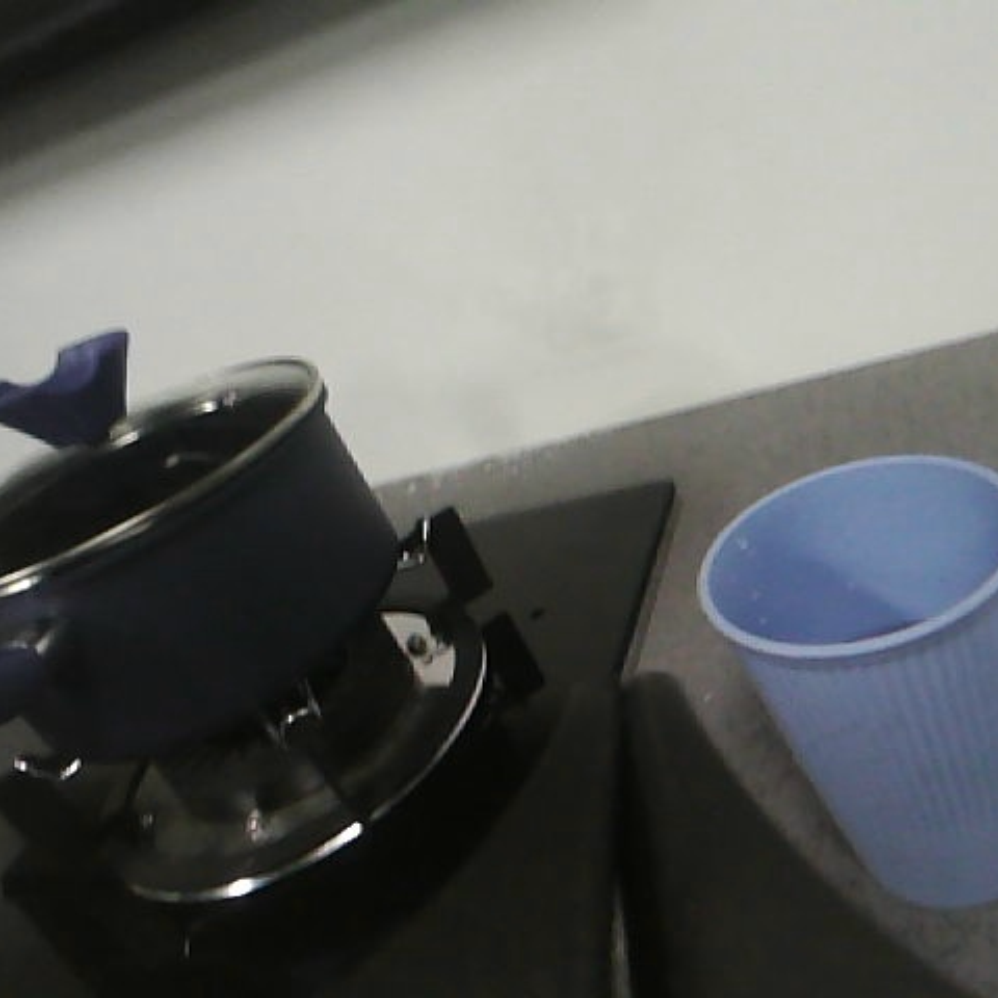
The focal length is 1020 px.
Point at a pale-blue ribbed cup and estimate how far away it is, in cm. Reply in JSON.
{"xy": [870, 591], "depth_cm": 30.2}
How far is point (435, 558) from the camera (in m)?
0.474
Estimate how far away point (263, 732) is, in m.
0.390
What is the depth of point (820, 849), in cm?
31.1
